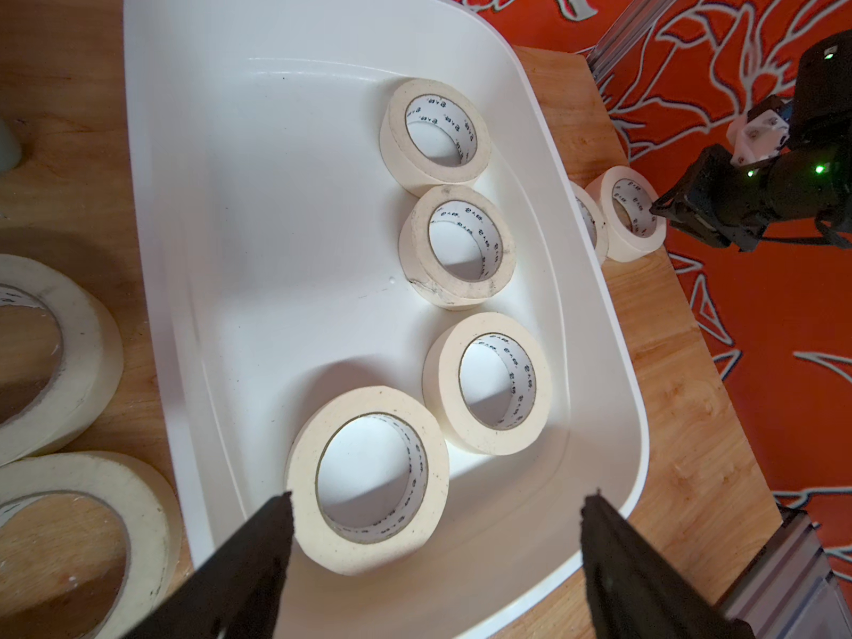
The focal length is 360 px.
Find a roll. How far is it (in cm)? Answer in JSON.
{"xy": [350, 551], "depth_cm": 23.3}
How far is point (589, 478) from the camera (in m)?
0.309
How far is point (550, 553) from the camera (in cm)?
25.0
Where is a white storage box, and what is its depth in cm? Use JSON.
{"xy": [289, 316], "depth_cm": 29.4}
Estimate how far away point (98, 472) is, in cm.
19.8
